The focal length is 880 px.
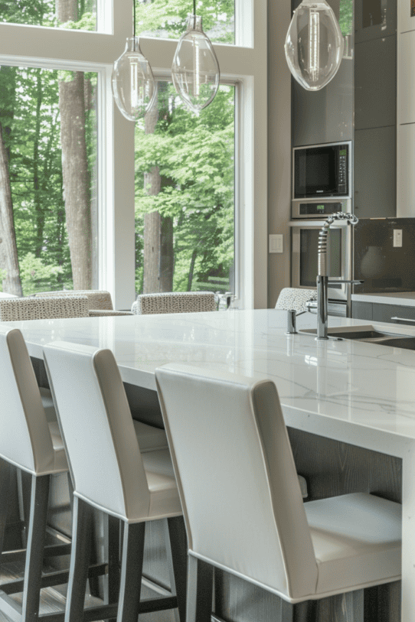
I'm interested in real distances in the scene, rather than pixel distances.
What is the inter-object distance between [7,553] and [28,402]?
28.4 inches

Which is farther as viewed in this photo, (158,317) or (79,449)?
(158,317)

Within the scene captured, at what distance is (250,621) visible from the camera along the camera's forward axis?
85.1 inches

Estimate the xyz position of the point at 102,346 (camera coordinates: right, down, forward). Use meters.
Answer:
(-0.31, 0.10, 2.64)

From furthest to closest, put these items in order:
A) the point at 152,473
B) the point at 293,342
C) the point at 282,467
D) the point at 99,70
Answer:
1. the point at 99,70
2. the point at 293,342
3. the point at 152,473
4. the point at 282,467

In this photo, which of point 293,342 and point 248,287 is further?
point 248,287

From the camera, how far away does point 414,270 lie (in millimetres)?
5695

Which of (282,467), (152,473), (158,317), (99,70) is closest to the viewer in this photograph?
(282,467)

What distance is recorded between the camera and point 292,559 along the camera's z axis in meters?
1.48

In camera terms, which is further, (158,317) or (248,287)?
(248,287)

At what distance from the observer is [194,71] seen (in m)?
3.16

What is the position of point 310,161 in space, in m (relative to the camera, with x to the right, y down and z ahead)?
(0.67, -0.98, 5.76)

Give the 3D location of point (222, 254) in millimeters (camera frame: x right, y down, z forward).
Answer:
(100, -380, 5929)

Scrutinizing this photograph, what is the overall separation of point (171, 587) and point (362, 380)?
0.93 metres

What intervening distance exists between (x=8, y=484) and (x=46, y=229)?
119 inches

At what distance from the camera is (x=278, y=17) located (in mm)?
5857

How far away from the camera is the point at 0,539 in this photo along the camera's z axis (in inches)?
100.0

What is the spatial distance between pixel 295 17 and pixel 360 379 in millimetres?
1330

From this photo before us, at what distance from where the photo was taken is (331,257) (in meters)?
5.60

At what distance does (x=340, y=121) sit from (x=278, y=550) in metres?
4.37

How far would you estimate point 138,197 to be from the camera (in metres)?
5.60

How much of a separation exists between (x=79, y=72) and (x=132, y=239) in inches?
42.0

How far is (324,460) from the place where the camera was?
206 centimetres
